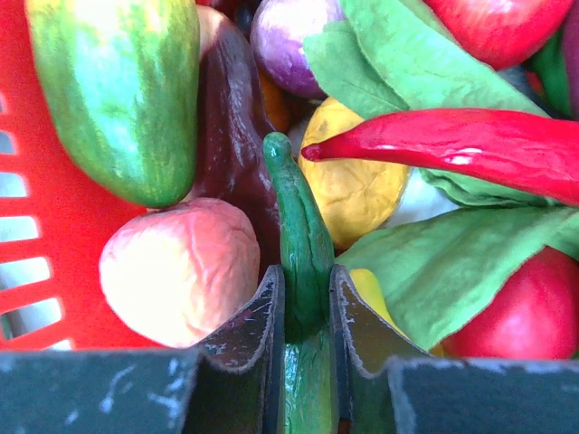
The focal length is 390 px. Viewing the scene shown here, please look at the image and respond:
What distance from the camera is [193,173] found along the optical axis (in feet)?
0.56

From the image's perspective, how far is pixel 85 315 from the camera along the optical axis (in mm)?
157

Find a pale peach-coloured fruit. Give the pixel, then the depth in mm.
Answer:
(178, 272), 142 mm

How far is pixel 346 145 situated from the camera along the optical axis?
163 mm

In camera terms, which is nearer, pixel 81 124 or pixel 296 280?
pixel 296 280

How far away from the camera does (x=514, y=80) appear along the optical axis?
217 millimetres

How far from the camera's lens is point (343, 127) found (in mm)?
182

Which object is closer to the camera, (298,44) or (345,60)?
(345,60)

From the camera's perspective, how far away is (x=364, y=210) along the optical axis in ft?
0.62

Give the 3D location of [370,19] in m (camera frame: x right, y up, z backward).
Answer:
(0.033, 0.080, -0.156)

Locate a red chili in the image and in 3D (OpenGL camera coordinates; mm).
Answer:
[499,154], at (79, 24, -140)

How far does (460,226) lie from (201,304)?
123 mm

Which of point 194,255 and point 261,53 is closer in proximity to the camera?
point 194,255

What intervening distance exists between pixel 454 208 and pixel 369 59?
3.85 inches

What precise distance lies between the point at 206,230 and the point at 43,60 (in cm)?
8.4

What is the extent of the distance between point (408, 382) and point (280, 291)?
85mm

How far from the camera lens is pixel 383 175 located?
0.19 m

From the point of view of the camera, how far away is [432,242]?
0.18m

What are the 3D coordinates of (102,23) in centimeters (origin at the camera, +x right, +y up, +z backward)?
(-6.4, 6.6, -13.9)

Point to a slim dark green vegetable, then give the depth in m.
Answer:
[300, 218], 0.138 m

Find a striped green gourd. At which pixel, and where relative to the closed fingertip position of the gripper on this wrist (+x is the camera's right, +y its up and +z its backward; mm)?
(119, 90), offset (-69, 67, 3)
